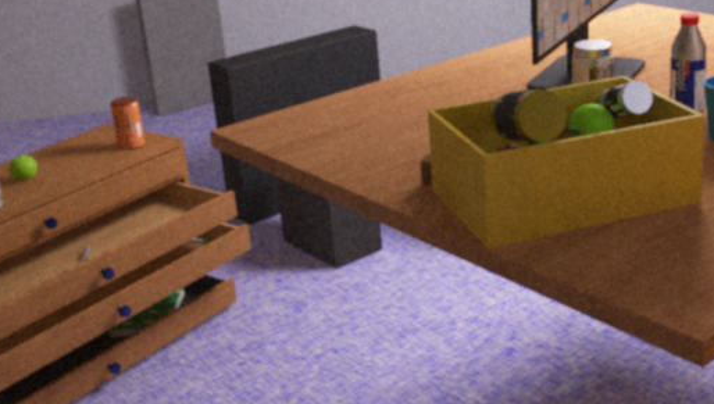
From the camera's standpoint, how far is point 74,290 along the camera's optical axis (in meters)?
2.25

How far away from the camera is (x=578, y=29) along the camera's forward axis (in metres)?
1.77

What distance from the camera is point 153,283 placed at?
2.38 meters

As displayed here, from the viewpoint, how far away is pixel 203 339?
259.3 centimetres

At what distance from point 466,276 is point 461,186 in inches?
58.26

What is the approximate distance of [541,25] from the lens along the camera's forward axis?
5.253 ft

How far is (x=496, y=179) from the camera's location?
1.22 metres

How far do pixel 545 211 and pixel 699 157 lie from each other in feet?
0.72

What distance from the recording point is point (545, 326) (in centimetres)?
248.9

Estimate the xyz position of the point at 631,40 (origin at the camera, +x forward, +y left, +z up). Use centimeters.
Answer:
(206.6, -55.9, 32.8)

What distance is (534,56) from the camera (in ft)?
5.26

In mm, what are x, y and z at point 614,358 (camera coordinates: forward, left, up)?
(2332, -586, -357)

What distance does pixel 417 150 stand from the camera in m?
1.59

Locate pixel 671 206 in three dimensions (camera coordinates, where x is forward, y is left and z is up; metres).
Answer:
(1.310, -0.405, -0.006)
